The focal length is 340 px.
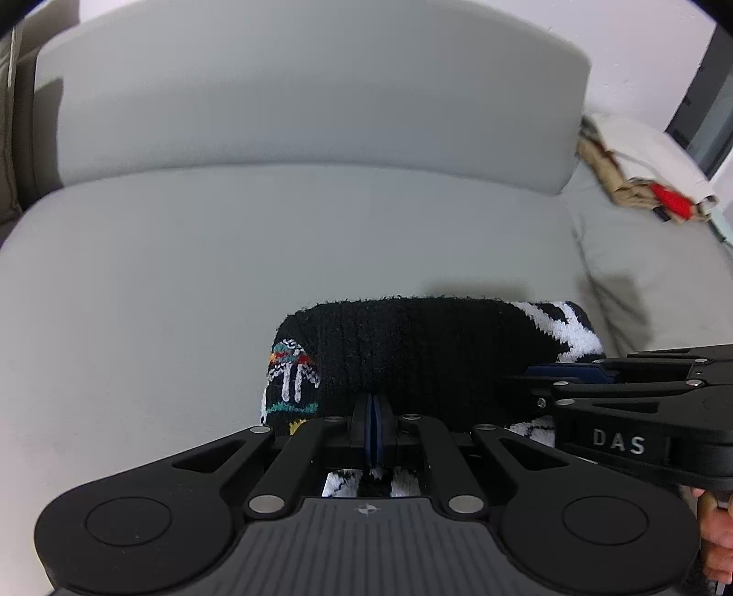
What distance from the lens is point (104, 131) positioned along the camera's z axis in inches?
12.06

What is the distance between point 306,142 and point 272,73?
0.101 m

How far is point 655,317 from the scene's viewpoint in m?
0.289

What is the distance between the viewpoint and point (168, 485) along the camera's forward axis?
0.198 feet

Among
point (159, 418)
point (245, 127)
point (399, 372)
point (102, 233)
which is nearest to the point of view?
point (399, 372)

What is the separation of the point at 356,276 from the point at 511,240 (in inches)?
7.30

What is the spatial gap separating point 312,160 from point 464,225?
0.198 metres

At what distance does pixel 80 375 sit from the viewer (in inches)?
7.76

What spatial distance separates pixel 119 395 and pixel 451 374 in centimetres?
22.2

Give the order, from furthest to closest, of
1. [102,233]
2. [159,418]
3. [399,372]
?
[102,233] → [159,418] → [399,372]

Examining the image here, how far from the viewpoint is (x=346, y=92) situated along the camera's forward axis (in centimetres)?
33.7

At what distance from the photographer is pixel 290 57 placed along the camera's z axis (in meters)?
0.303

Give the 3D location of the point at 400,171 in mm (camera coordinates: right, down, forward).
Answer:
(35, -192, 393)

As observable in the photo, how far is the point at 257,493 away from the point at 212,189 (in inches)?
14.17

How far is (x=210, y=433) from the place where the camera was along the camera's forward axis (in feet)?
0.643

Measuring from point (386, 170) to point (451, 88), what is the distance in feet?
0.450

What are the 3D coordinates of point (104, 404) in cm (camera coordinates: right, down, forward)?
(-19.2, 5.5, 19.0)

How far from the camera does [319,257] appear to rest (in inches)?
11.53

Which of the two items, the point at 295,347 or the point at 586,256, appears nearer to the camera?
the point at 295,347

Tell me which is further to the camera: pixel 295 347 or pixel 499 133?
pixel 499 133

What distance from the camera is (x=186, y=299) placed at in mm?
250

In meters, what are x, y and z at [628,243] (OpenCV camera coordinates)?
(0.321, -0.106, 0.336)

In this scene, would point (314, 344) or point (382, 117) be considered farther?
point (382, 117)
